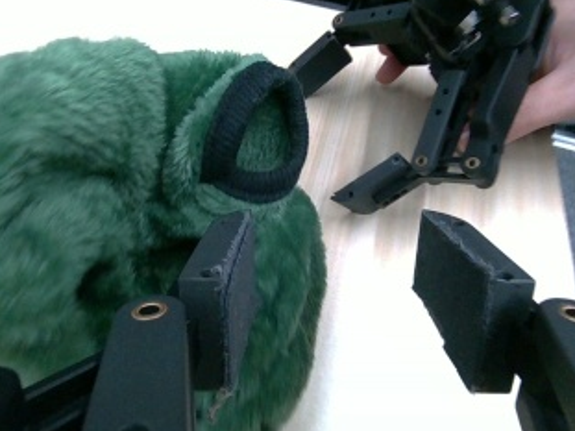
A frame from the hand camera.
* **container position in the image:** Not in the image
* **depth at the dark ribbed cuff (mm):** 135
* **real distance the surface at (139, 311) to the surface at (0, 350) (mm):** 59
